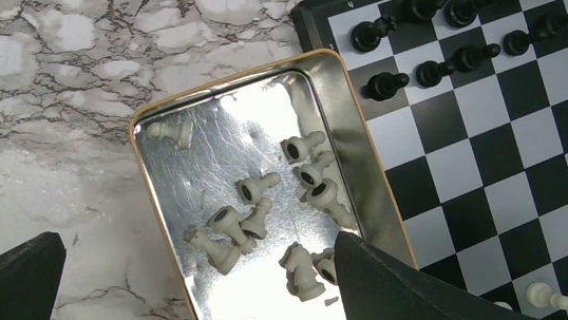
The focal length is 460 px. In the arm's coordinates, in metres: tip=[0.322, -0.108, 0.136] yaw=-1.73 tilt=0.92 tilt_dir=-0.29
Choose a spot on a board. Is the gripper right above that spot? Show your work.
Board: pixel (522, 146)
Spot straight below the gripper: (169, 223)
Error right in the picture ≈ 0.220 m
Error up in the picture ≈ 0.048 m
Picture right, in the arm's axes = (cos(yaw), sin(yaw)) = (cos(-1.73), sin(-1.73)) = (-0.159, -0.987)
Picture up, in the arm's axes = (-sin(yaw), cos(yaw)) = (0.987, -0.159)
Move = error right · picture right + error up · picture up = 0.220 · (-0.159, -0.987) + 0.048 · (0.987, -0.159) = (0.012, -0.225) m
Goal = tip + move = (0.322, -0.108) + (0.012, -0.225) = (0.334, -0.333) m
Length of the move = √(0.012² + (-0.225)²) = 0.225 m
Lined up (within 0.02 m)? 0.225 ≥ 0.02, so no
